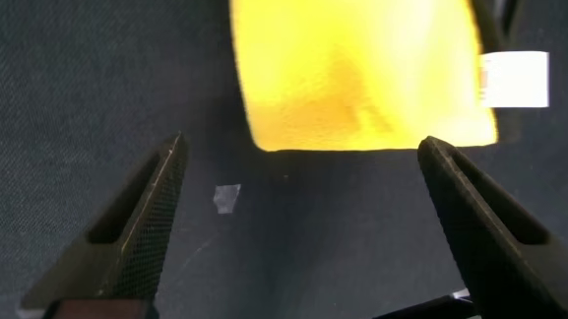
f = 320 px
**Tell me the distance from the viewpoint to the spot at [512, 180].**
About 34.0 cm

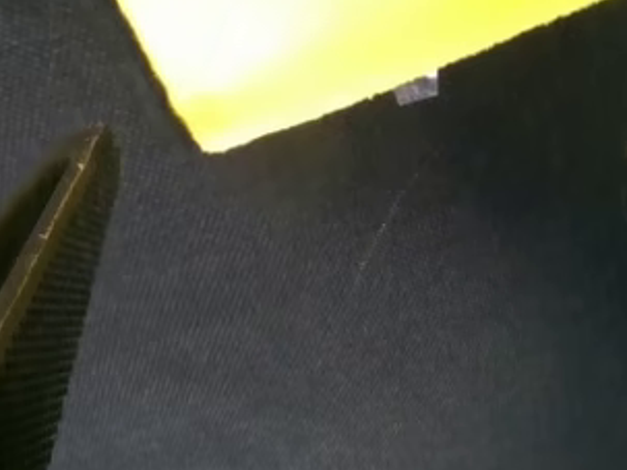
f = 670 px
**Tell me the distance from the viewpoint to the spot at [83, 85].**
About 16.2 cm

